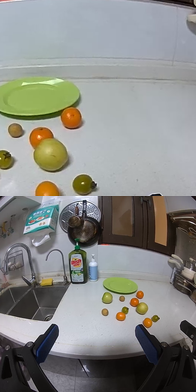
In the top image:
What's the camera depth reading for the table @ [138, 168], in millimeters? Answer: 367
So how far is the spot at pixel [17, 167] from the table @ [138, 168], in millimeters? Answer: 197
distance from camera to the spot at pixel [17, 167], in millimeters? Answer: 342
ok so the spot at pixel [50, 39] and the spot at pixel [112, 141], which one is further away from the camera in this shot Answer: spot at pixel [50, 39]
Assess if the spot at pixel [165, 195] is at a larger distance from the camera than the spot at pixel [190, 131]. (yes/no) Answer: No
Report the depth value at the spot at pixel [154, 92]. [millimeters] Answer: 662
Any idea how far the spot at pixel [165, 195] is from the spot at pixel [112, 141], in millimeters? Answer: 149
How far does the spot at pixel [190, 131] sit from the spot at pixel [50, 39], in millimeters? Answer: 456
